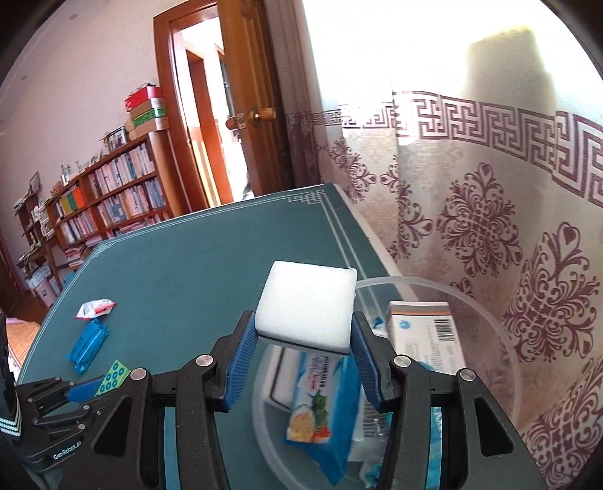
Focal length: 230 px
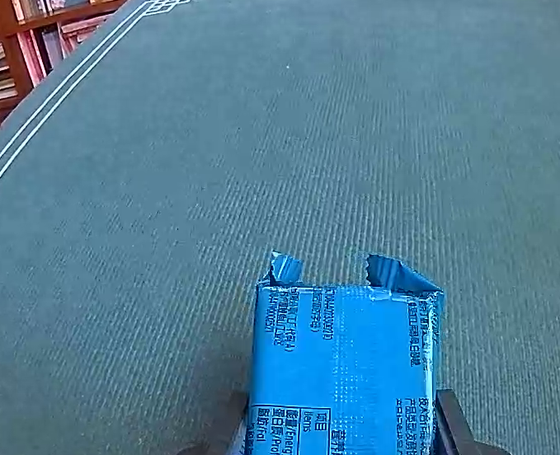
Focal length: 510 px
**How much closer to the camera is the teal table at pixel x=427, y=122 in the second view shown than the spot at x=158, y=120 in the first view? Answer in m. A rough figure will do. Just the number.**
0.84

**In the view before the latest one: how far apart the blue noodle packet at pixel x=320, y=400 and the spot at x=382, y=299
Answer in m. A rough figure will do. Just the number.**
0.14

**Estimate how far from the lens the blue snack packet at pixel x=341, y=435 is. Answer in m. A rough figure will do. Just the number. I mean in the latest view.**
0.10

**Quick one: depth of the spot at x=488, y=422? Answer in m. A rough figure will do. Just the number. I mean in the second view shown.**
0.13

